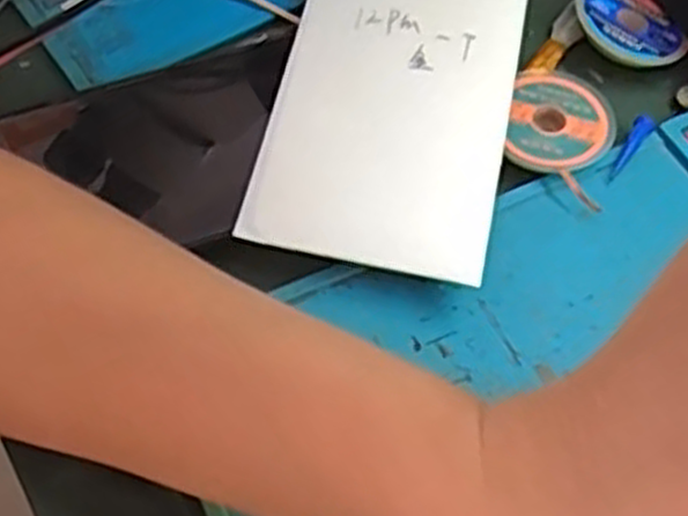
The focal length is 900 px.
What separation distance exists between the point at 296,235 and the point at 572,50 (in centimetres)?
14.7

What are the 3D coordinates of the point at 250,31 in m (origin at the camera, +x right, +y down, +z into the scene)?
(-0.038, -0.088, 0.355)

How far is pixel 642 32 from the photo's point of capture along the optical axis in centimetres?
35.8

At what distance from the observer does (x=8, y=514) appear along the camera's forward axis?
39.87 inches

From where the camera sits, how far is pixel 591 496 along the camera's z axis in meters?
0.158

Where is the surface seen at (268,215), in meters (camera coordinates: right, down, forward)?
(-0.025, -0.014, 0.296)

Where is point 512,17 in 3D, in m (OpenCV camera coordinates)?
(0.061, -0.088, 0.343)

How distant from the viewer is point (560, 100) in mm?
340

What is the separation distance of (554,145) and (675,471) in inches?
7.69

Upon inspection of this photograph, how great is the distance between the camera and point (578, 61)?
0.364m

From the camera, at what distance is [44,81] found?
1.161 ft

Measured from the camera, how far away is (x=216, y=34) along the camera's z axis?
0.351 m

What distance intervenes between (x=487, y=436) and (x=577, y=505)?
23 mm

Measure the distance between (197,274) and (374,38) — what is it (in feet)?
0.530

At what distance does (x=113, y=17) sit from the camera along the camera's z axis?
352mm

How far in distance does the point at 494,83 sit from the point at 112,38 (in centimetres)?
14.6

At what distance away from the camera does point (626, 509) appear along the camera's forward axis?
153 millimetres
